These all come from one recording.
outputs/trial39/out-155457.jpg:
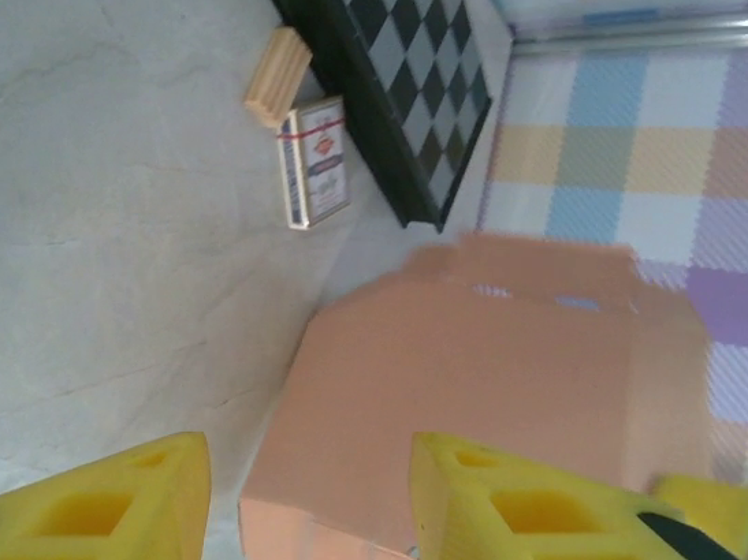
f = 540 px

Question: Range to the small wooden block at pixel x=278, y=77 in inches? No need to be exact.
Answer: 14 inches

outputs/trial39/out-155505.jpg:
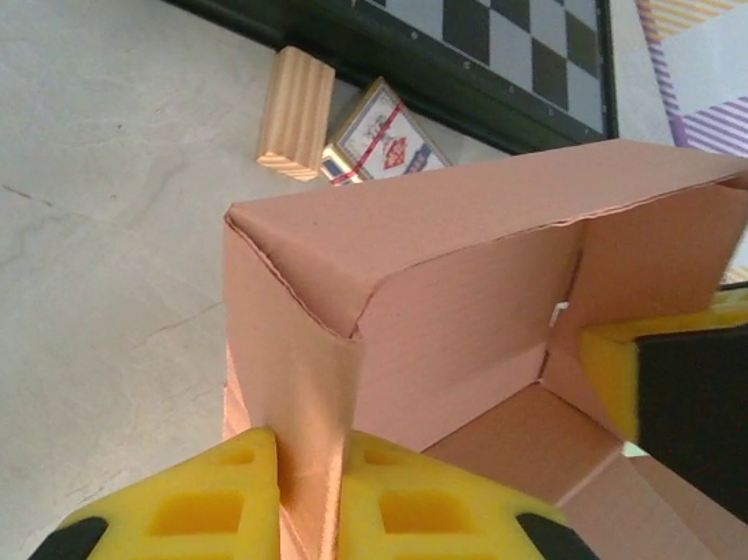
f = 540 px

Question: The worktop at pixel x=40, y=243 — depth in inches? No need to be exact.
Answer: 8 inches

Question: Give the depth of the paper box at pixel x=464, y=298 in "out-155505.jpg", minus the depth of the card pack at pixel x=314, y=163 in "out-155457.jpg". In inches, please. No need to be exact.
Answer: -9 inches

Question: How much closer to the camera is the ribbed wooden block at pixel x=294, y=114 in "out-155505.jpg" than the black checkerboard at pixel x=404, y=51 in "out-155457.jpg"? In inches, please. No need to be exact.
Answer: 7 inches

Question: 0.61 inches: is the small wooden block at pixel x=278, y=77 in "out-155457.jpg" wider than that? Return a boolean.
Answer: True

